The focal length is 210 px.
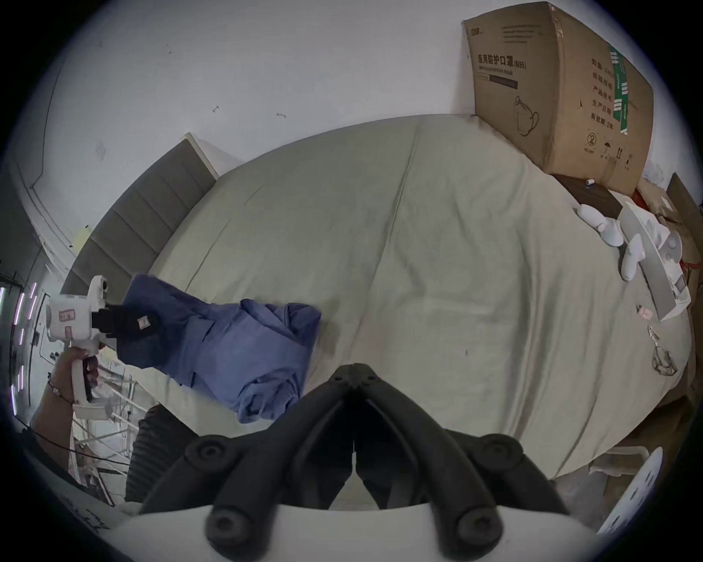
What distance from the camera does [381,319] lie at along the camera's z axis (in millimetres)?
256

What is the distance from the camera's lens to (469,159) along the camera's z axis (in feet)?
1.365

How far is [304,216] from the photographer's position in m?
0.432

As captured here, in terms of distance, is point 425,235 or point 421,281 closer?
point 421,281

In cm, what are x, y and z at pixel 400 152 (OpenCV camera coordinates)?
(13.9, -36.6, 50.5)

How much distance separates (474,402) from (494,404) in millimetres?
25

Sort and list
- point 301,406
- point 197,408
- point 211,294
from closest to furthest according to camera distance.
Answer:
point 301,406
point 197,408
point 211,294

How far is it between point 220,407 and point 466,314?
37.1 centimetres

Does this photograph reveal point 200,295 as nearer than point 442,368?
No

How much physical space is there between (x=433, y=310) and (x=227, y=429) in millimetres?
331

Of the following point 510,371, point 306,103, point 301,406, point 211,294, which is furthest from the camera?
point 306,103

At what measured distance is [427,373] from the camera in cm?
20.6

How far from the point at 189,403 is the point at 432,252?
481 mm

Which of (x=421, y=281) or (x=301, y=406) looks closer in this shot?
(x=301, y=406)

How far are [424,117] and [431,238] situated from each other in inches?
30.38

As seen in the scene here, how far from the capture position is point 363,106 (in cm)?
73.7

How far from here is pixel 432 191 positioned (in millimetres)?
371

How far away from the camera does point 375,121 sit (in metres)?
0.764

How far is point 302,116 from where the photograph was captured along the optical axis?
31.20 inches

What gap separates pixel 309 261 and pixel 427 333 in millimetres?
220

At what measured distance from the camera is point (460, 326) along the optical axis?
0.730 ft

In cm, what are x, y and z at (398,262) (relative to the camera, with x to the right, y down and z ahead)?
(6.8, -2.7, 29.7)

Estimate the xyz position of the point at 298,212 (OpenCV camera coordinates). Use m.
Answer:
(-0.121, -0.159, 0.449)
